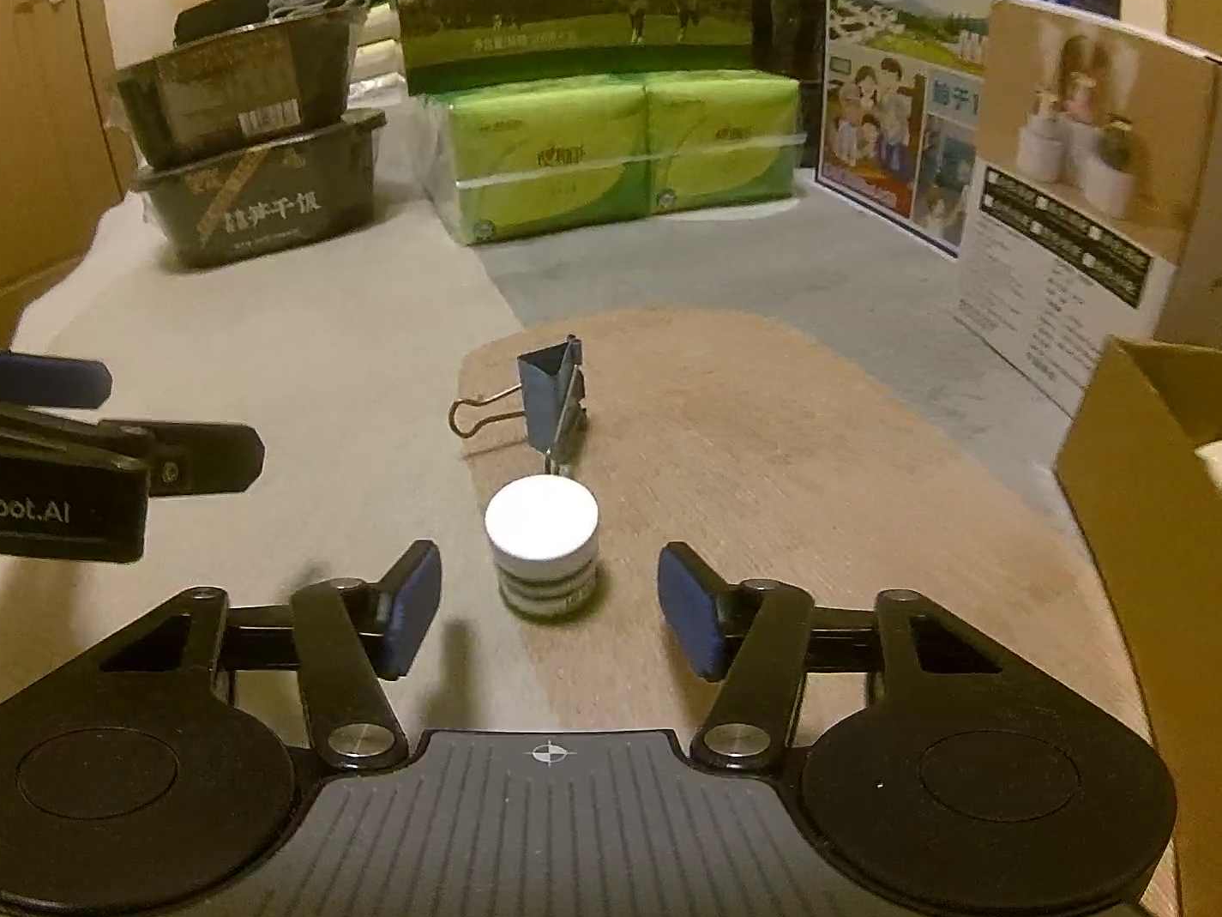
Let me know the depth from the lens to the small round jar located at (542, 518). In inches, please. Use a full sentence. The z-distance from the camera to the small round jar located at (542, 518) is 6.7 in.
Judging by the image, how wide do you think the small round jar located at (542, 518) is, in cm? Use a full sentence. In reality, the small round jar located at (542, 518) is 2.8 cm wide.
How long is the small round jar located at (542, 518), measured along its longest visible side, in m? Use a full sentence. The span of the small round jar located at (542, 518) along its longest direction is 0.042 m.
